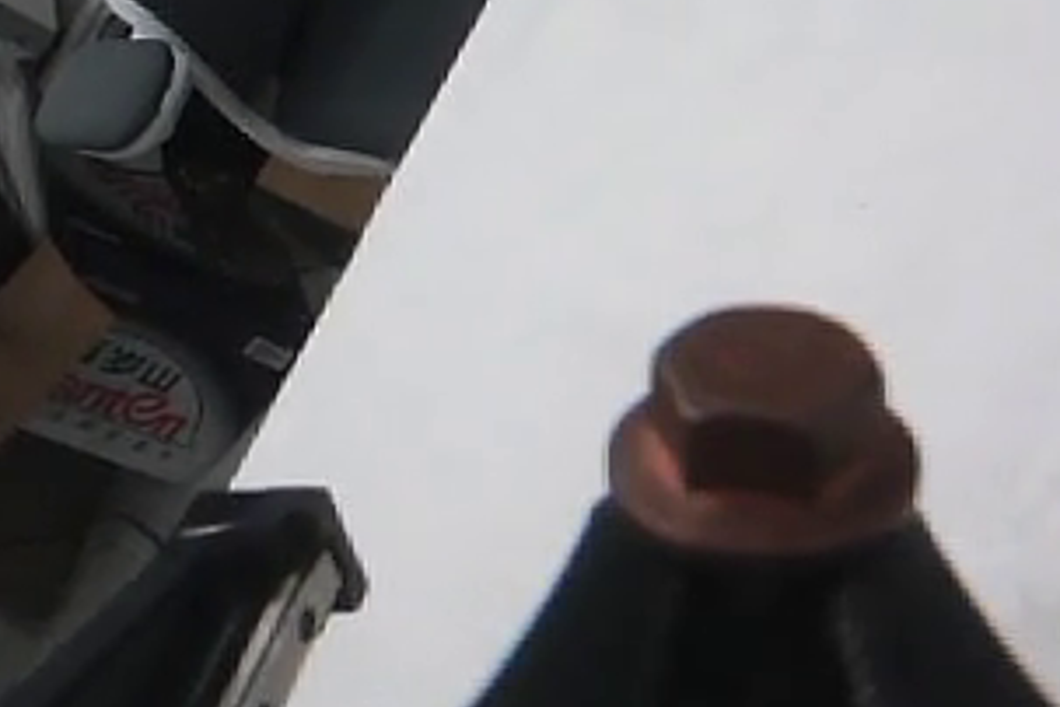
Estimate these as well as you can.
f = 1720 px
To blur out the copper-coloured bolt at column 767, row 449 for privacy, which half of the image can stay sharp, right or left?
Left.
Would the copper-coloured bolt at column 767, row 449 survive a crop that discards the right half of the image?
No.
